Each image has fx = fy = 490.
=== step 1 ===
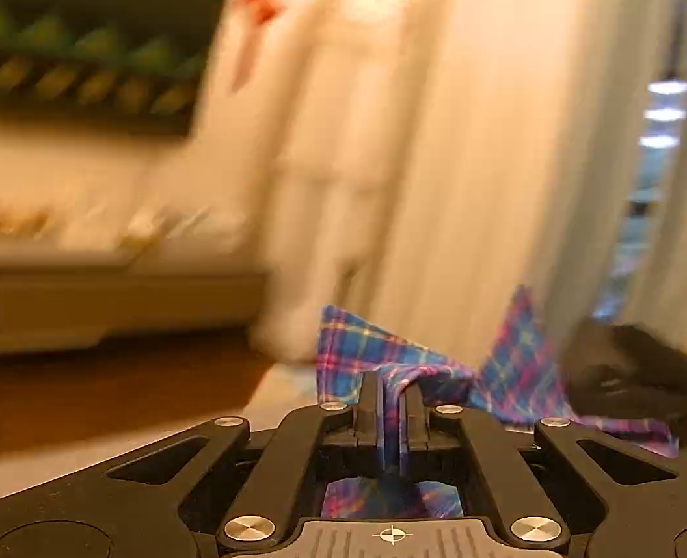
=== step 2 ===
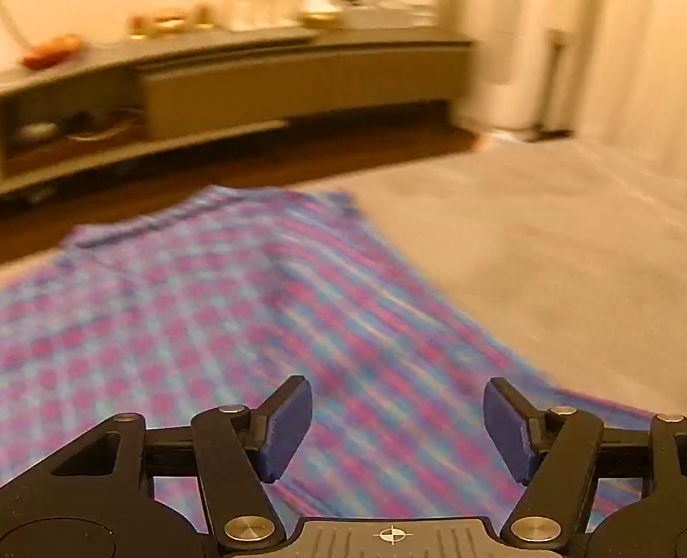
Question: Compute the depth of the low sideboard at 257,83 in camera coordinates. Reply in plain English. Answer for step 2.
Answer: The distance between the lens and the low sideboard at 257,83 is 1.47 meters.

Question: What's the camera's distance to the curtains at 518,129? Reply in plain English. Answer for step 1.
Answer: Seen from the camera, the curtains at 518,129 lies at a depth of 1.90 meters.

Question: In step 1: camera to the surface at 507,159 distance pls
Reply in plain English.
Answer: Along the camera's viewing axis, the surface at 507,159 is 1.95 meters out.

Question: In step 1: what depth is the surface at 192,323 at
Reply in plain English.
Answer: In camera coordinates, the surface at 192,323 has a depth of 1.98 meters.

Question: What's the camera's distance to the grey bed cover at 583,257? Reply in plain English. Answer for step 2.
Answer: The camera sees the grey bed cover at 583,257 at a depth of 0.44 meters.

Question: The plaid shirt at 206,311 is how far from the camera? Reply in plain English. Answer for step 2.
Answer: Looking through the camera, the plaid shirt at 206,311 is about 0.38 meters away.

